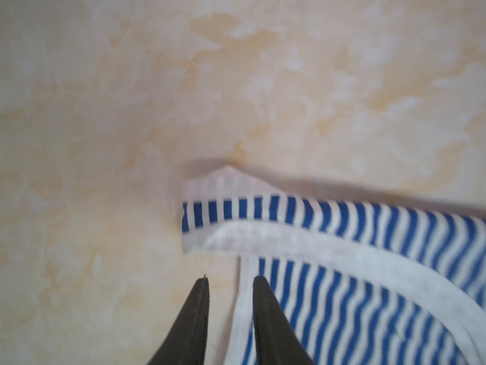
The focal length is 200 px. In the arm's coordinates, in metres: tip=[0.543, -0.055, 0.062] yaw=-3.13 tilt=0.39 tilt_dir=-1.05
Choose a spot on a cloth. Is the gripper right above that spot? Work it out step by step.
Cloth: pixel (394, 283)
Going straight down, the gripper lands at: (239, 248)
Gap right in the image ≈ 0.096 m
Gap up in the image ≈ -0.015 m
Image right, in the arm's axes = (cos(yaw), sin(yaw)) = (cos(-3.13), sin(-3.13)) = (-1.000, -0.012)
Image up, in the arm's axes = (-sin(yaw), cos(yaw)) = (0.012, -1.000)
Move = gap right * image right + gap up * image up = 0.096 * (-1.000, -0.012) + (-0.015) * (0.012, -1.000) = (-0.096, 0.014) m
Goal = tip + move = (0.543, -0.055) + (-0.096, 0.014) = (0.447, -0.041) m
Length of the move = sqrt((-0.096)^2 + 0.014^2) = 0.097 m
Lined up (within 0.02 m)? 0.097 >= 0.02, so no
